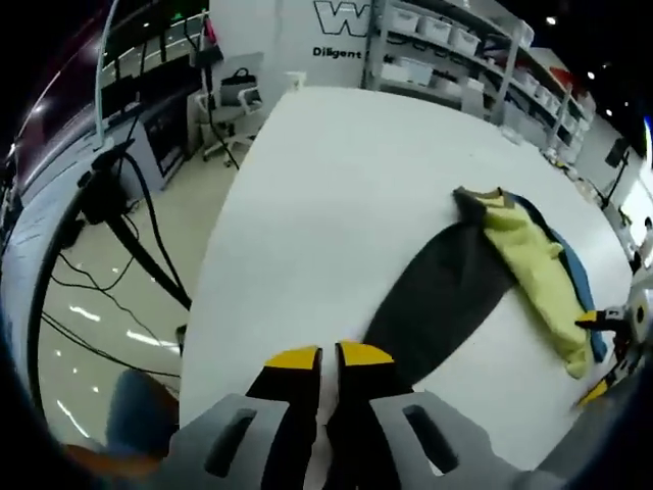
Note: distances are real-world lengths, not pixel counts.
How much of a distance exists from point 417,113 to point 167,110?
1.851 meters

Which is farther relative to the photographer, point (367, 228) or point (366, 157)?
point (366, 157)

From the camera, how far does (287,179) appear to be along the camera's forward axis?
0.939 ft

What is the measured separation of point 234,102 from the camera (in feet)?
4.809

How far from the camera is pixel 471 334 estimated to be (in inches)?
6.38

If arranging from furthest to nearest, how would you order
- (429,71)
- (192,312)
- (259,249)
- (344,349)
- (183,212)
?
(429,71) > (183,212) > (259,249) > (192,312) > (344,349)

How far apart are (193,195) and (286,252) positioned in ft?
5.447

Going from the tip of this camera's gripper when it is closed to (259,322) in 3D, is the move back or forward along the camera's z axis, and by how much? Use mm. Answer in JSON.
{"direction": "forward", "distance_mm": 40}

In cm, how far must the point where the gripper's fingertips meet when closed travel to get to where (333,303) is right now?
5.6

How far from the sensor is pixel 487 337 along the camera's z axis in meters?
0.159

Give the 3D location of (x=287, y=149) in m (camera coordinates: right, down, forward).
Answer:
(-0.075, -0.164, 0.343)

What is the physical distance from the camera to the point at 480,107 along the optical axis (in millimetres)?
1509

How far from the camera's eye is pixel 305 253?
0.691ft

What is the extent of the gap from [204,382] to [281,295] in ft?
0.339

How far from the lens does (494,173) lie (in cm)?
38.2

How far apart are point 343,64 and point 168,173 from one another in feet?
6.874

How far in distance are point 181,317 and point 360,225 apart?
43.24 inches

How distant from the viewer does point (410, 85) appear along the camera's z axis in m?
1.530

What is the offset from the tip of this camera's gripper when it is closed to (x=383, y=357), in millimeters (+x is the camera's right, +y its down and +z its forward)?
(26, 0, -38)

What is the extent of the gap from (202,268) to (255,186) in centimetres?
13.6

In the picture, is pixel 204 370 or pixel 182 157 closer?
pixel 204 370

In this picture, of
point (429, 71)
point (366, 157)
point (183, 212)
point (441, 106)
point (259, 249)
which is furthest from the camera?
point (429, 71)

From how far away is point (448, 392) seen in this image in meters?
0.130

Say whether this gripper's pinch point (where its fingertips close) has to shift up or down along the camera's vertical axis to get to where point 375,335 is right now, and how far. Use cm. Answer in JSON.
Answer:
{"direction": "down", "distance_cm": 2.0}

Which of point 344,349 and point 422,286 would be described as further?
point 422,286

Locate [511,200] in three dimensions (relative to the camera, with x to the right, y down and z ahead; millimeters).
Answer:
(339, -83, 294)

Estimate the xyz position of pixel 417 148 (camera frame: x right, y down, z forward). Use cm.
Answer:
(17.9, -19.8, 39.0)
